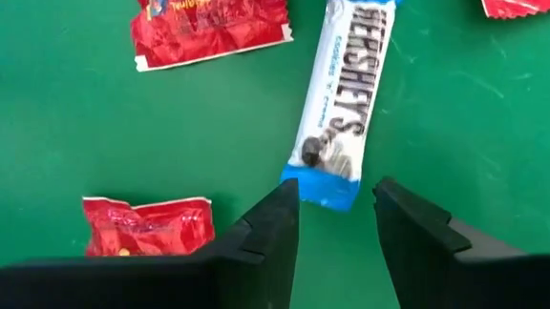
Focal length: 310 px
Prompt: Please find the distance between the red packet seen at (x=166, y=228) and the gripper's fingertips. Tell me briefly.
Response: 0.086 meters.

